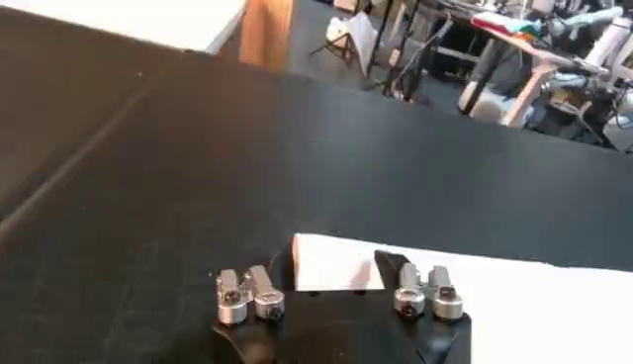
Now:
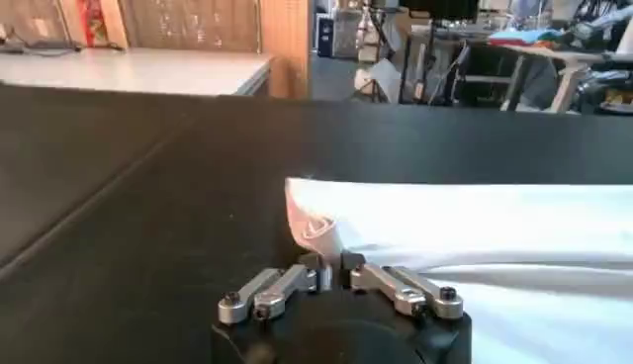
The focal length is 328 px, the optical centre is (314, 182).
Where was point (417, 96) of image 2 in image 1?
[392, 63]
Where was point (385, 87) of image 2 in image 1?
[358, 44]
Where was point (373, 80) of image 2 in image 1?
[347, 34]
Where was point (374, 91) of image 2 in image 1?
[347, 46]
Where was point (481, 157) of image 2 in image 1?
[481, 191]
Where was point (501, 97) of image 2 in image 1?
[467, 75]
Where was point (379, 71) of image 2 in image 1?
[355, 26]
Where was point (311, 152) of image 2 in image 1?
[301, 162]
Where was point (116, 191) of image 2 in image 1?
[43, 204]
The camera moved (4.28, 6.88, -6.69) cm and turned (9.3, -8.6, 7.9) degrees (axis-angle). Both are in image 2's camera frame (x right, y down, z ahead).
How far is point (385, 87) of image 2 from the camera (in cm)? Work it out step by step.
Same point in image 1: (358, 44)
Lens distortion: small
Corrected for the turn = (358, 44) rotated by (-9.3, 8.6, -7.9) degrees = (390, 92)
Disparity in x = 390 - 385 = 5 px, too small to triangulate
Depth ≈ 343.4 cm
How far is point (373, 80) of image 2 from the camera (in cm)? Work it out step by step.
Same point in image 1: (347, 34)
Lens distortion: small
Corrected for the turn = (347, 34) rotated by (-9.3, 8.6, -7.9) degrees = (378, 85)
Disparity in x = 378 - 373 = 5 px, too small to triangulate
Depth ≈ 372.2 cm
